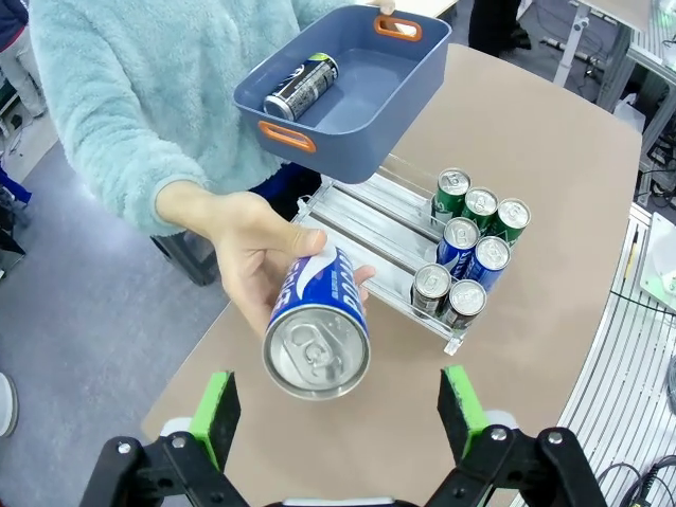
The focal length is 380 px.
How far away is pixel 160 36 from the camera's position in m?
0.441

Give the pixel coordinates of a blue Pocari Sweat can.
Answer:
(317,331)

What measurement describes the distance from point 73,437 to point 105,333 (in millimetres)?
581

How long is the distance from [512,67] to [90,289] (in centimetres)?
214.2

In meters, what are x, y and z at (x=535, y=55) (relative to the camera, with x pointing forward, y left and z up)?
(2.150, -1.373, 1.383)

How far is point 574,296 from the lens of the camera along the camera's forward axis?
1.964 ft

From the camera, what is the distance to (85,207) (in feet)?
6.672

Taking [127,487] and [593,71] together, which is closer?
[127,487]

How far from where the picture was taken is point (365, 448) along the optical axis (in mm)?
541

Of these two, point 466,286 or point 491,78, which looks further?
point 491,78

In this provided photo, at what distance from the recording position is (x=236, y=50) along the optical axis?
20.85 inches

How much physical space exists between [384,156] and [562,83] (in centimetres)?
168.6

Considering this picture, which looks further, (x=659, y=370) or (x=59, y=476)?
(x=59, y=476)

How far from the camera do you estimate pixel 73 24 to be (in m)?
0.353

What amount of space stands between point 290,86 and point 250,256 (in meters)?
0.302

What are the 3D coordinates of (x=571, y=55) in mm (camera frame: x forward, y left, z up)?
(1385, -1102, 939)

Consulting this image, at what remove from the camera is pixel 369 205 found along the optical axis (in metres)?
0.718

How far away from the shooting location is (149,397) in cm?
149.0
